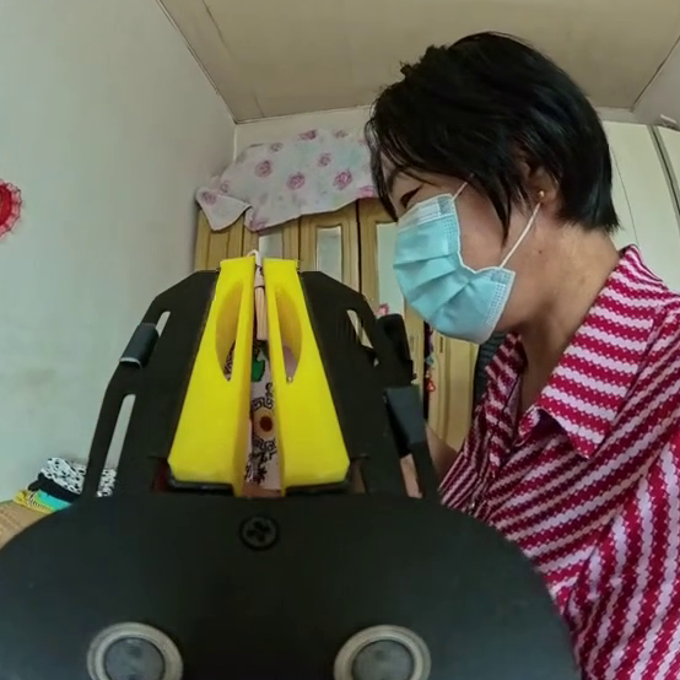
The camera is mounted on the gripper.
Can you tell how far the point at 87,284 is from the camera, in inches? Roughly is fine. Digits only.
55
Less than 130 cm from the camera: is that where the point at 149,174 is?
no
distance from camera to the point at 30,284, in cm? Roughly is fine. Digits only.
104
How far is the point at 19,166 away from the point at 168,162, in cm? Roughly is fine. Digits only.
117
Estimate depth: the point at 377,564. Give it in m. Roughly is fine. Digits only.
0.05
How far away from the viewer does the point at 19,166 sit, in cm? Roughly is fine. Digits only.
85
